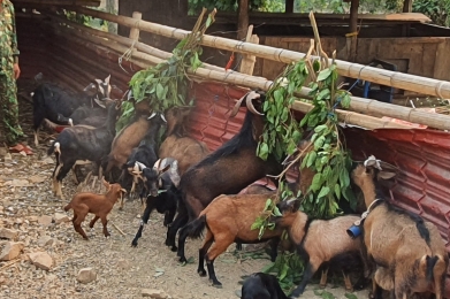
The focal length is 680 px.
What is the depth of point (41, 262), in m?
4.922
